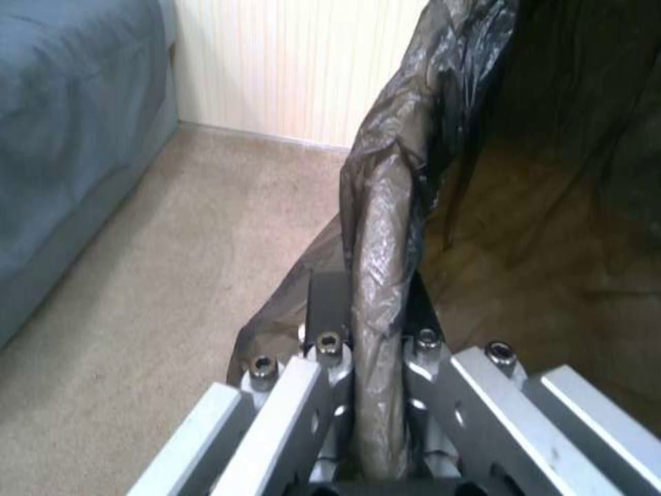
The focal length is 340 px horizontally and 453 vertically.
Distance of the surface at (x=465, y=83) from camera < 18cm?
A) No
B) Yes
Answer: B) Yes
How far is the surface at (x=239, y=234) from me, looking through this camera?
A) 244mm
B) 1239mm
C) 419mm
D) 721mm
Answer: D) 721mm
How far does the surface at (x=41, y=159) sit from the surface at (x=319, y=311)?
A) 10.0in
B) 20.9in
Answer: B) 20.9in
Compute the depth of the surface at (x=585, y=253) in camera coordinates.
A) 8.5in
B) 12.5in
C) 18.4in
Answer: A) 8.5in
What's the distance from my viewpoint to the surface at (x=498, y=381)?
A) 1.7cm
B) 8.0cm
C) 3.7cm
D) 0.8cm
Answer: B) 8.0cm
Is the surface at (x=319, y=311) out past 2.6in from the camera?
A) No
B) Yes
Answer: B) Yes
